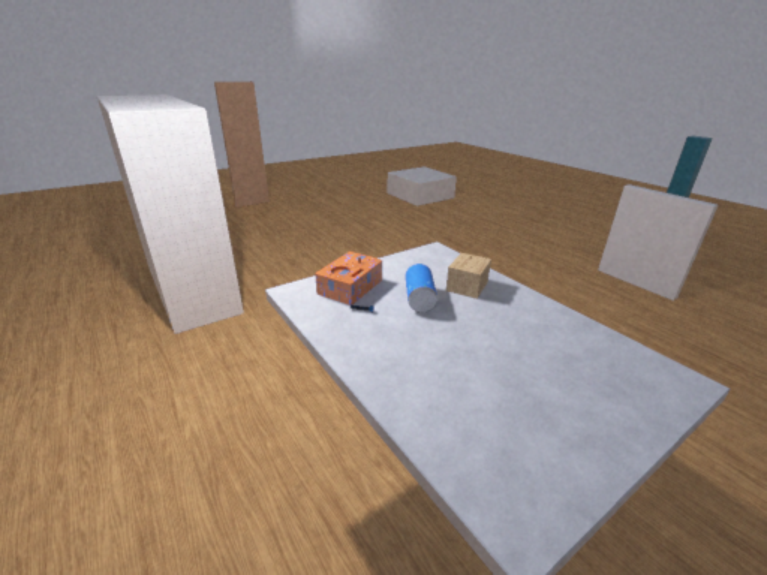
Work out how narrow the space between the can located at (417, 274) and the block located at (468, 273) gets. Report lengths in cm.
3 centimeters.

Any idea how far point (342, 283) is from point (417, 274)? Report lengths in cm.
17 centimeters.

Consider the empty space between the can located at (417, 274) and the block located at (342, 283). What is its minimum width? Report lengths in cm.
7 centimeters.

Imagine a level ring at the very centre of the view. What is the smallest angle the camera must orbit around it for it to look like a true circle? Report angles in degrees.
61°.

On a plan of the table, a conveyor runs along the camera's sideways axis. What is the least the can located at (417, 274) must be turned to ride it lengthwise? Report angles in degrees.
90°.

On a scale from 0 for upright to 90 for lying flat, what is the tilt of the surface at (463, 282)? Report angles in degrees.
0°.

